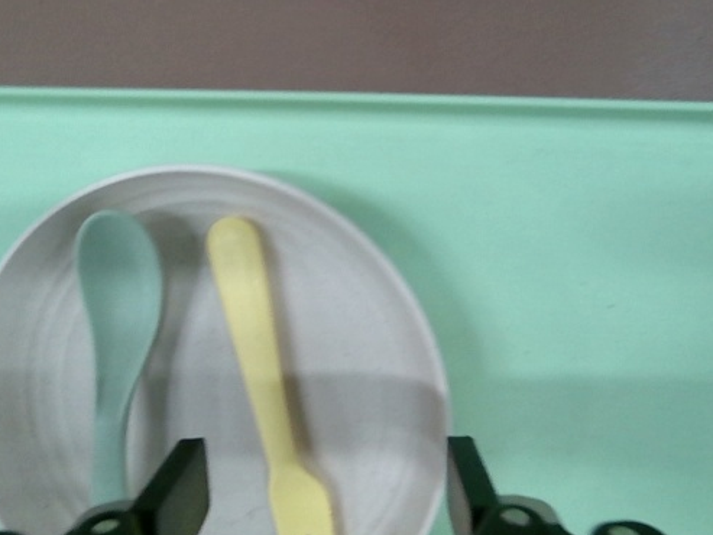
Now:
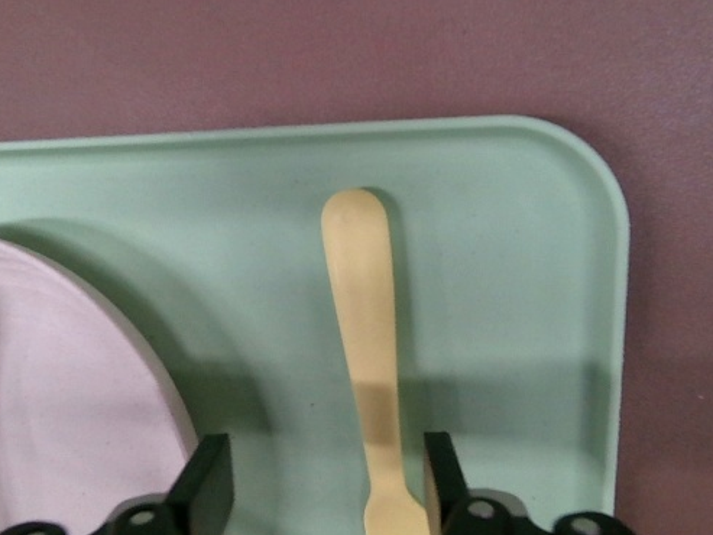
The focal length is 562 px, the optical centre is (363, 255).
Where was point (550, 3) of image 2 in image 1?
out of view
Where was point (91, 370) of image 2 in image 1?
[306, 319]
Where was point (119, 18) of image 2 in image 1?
out of view
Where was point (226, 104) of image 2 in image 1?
[482, 80]
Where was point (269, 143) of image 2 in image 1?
[524, 115]
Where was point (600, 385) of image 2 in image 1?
out of view
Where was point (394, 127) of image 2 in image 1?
[644, 110]
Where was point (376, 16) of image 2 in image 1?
[628, 22]
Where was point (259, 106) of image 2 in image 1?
[514, 84]
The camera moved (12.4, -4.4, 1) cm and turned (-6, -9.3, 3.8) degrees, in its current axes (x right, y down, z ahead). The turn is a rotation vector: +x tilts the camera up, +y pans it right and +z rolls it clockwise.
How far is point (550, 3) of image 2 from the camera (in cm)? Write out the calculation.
In image 1: out of view, so can't triangulate
Estimated depth ≈ 16.1 cm
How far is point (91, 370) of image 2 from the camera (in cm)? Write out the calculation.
In image 1: (306, 319)
Lens distortion: small
Corrected for the turn = (306, 319) rotated by (6, 9.3, -3.8) degrees = (400, 260)
Shift in x = 400 − 91 = 309 px
Pixels from centre = 400 − 363 = 37 px
Depth = (focal length × move right − pixels from centre × move ahead) / shift = (562 × 12.4 − 37 × 1) / 309 = (6968.8 − 37) / 309 = 6931.8 / 309 = 22.4 cm
